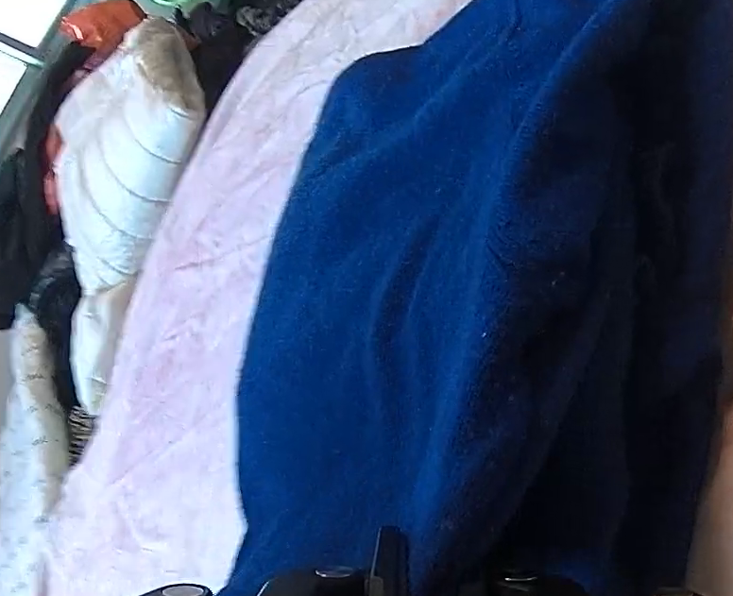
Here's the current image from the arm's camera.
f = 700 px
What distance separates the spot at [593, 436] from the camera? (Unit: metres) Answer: 0.137m.
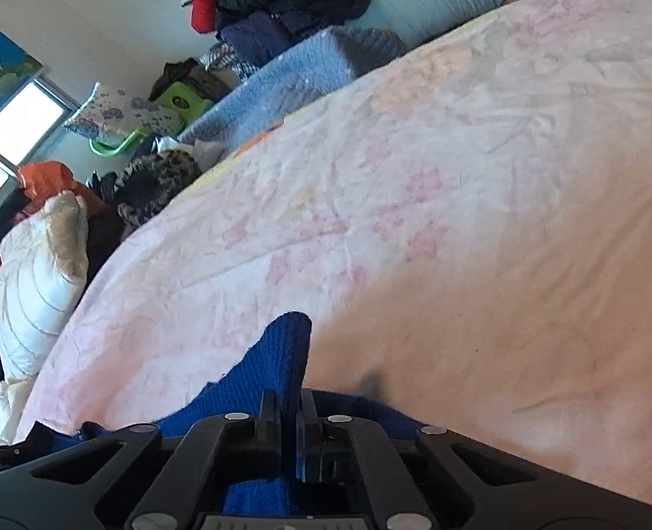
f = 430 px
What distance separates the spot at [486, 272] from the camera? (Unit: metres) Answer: 0.167m.
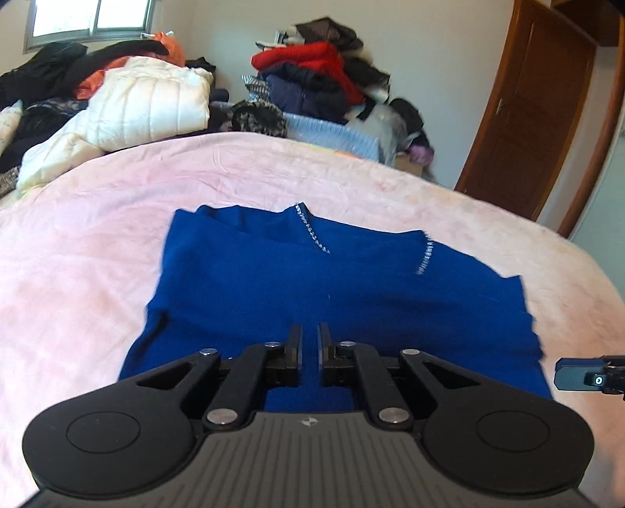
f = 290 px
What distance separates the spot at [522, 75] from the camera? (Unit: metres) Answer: 1.429m.
